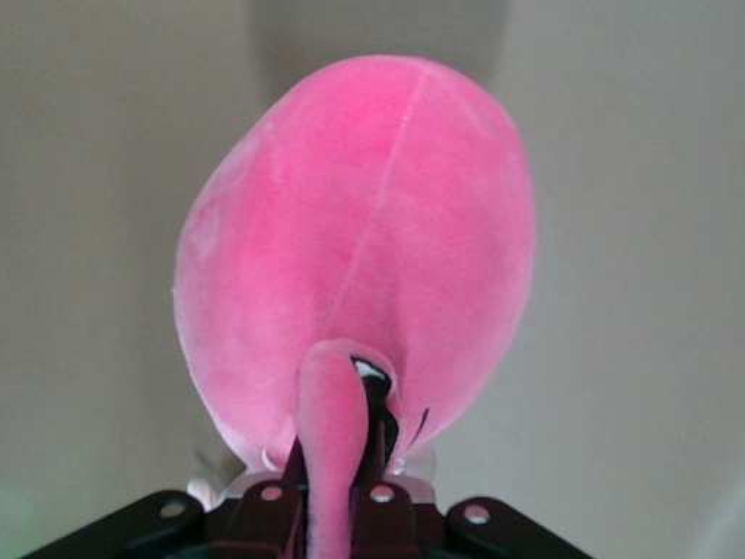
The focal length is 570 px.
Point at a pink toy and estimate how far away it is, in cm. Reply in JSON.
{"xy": [360, 231], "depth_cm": 18.3}
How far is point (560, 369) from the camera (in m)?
0.44
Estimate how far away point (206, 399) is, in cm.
18.8
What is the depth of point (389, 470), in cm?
15.0
